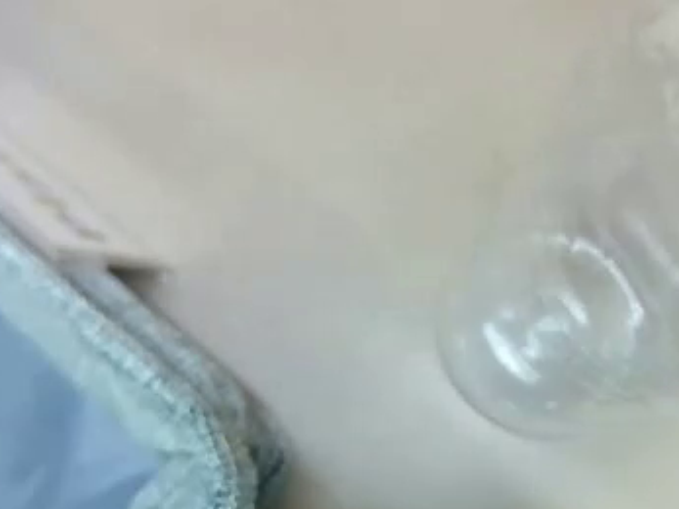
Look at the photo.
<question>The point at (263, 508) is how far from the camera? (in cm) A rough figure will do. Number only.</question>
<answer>24</answer>
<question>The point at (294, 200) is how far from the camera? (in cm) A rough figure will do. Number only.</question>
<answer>27</answer>
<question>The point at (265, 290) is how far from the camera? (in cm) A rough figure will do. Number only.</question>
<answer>26</answer>
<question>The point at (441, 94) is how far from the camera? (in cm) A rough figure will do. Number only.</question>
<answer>28</answer>
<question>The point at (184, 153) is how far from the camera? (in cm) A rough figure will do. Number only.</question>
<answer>28</answer>
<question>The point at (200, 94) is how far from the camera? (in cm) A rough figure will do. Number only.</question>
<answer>28</answer>
